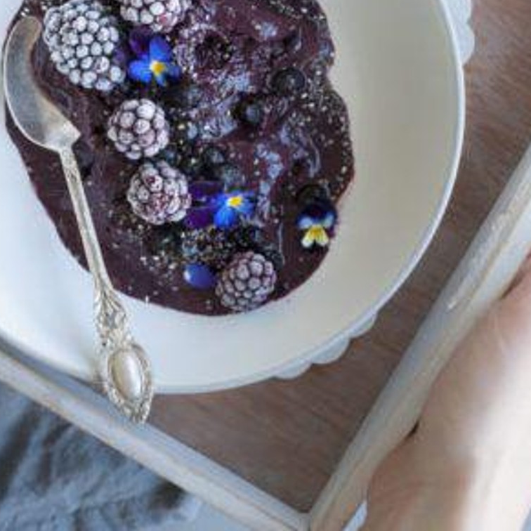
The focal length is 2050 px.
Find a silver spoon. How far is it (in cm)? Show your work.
Position in the image: (107, 301)
Endpoints: (15, 25), (142, 420)
Size in the image = √((142 - 15)² + (420 - 25)²) = 415 px
Real size ≈ 12.2 cm
Depth = focal length · real size / size in the image = 2050 · 12.2 / 415 = 60.3 cm
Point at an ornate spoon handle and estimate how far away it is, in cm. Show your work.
Position in the image: (109, 315)
Endpoints: (65, 150), (138, 421)
Size in the image = √((138 - 65)² + (421 - 150)²) = 281 px
Real size ≈ 8.3 cm
Depth = focal length · real size / size in the image = 2050 · 8.3 / 281 = 60.6 cm
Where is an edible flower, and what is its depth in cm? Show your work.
Position in the image: (218, 206)
Endpoints: (191, 208), (254, 206)
Size in the image = √((254 - 191)² + (208 - 206)²) = 63 px
Real size ≈ 1.9 cm
Depth = focal length · real size / size in the image = 2050 · 1.9 / 63 = 61.8 cm
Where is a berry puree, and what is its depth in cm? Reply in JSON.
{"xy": [191, 109], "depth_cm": 59.9}
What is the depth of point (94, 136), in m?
0.611
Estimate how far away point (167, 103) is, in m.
0.602
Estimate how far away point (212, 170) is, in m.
0.606
